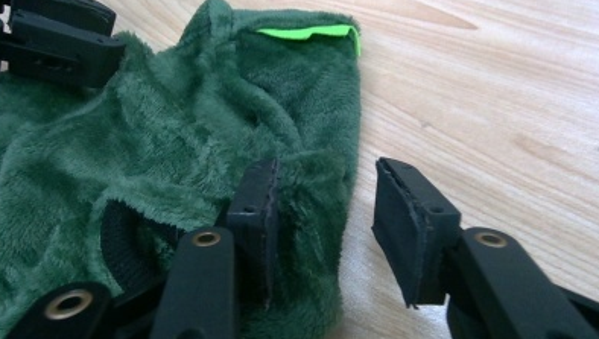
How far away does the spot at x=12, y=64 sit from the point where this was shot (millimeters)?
118 mm

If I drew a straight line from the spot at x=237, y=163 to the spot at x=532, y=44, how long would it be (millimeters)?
147 mm

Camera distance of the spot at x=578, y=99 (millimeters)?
137 mm

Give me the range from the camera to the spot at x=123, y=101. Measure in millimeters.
132 mm

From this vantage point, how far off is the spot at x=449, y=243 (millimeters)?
69 mm

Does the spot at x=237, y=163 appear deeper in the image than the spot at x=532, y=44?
no

